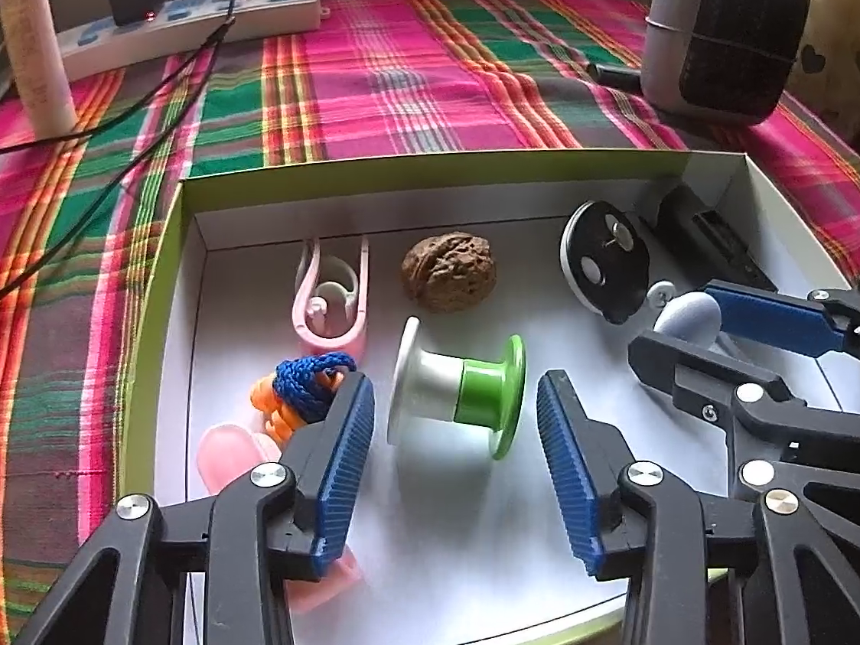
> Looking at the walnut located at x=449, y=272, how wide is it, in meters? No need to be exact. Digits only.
0.03
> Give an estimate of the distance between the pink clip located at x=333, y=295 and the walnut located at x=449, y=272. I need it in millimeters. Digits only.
36
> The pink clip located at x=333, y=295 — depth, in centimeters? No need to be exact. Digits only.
14
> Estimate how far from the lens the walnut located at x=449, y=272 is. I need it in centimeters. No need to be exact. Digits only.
14
